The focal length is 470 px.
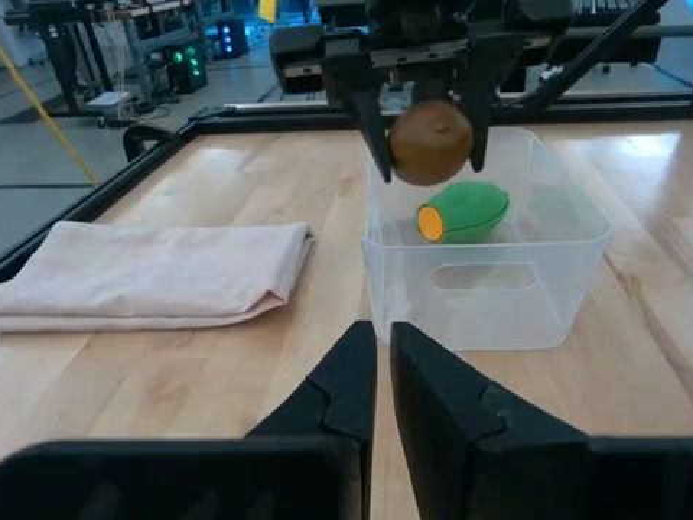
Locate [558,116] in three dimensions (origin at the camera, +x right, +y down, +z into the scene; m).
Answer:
(0.287, -0.195, 0.637)

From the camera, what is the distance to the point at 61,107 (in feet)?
12.640

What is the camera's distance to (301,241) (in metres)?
0.384

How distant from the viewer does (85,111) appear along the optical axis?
3647 millimetres

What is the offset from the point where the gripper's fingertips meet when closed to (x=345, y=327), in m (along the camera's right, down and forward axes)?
(-0.009, 0.026, 0.209)

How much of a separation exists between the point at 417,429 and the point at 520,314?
212mm

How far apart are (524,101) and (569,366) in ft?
1.565

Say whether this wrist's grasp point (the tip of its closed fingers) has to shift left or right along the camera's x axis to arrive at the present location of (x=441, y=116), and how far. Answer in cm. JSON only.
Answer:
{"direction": "right", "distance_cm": 4.5}

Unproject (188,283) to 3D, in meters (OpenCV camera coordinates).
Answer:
(-0.119, 0.018, 0.352)

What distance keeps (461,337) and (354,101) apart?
157 millimetres

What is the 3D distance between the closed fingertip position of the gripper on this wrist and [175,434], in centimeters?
19.1

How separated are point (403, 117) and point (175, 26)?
4.776 meters

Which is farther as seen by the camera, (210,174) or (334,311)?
(210,174)

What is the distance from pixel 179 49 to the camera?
397.8cm

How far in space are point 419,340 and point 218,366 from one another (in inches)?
8.98

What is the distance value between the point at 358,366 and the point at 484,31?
0.273m

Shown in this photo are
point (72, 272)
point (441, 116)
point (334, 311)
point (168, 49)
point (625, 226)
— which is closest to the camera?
point (441, 116)

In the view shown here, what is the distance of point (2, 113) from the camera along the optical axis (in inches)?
172.60

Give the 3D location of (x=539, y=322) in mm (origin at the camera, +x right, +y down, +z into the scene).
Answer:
(113, 37, 275)

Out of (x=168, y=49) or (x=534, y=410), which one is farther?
(x=168, y=49)

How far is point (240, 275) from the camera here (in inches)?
13.86

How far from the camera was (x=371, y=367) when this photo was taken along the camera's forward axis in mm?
80

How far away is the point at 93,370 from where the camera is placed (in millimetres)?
299

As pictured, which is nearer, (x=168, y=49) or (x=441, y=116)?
(x=441, y=116)

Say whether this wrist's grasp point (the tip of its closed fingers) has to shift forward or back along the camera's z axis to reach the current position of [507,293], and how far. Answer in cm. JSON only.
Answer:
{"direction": "forward", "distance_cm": 15.6}

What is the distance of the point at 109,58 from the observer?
370.8 cm

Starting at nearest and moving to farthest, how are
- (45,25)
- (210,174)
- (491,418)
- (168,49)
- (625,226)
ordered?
1. (491,418)
2. (625,226)
3. (210,174)
4. (45,25)
5. (168,49)
